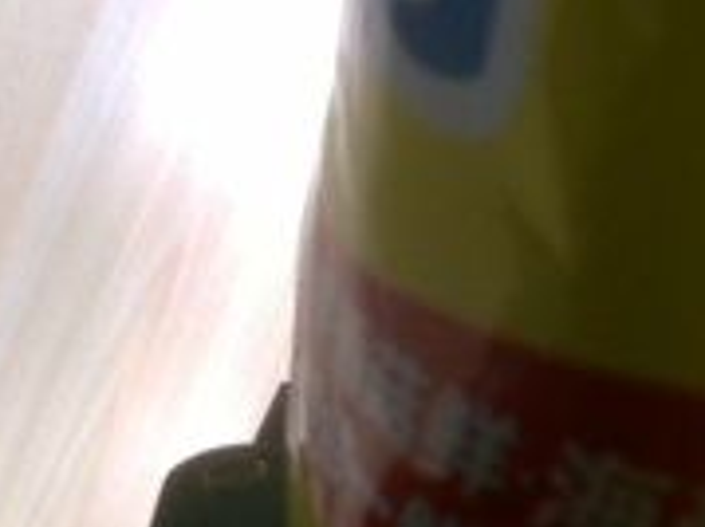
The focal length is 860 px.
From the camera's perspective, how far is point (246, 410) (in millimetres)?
368

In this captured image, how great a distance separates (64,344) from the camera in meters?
0.259

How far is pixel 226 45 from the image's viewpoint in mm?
272

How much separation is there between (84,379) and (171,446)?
0.065m

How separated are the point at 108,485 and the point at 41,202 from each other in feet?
0.378

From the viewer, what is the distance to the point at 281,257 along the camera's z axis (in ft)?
1.145

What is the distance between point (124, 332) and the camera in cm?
28.0

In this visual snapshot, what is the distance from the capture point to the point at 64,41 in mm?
219

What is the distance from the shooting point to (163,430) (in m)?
0.318

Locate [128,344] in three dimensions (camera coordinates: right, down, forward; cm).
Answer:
(-7.0, 2.6, 28.4)

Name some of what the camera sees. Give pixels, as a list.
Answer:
- bag (667, 292)

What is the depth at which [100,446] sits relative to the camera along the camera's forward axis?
29.0cm

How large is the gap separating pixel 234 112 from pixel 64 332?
3.41 inches

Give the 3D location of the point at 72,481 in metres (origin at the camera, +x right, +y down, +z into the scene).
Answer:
(-0.087, 0.070, 0.286)

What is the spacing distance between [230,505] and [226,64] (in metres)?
0.214
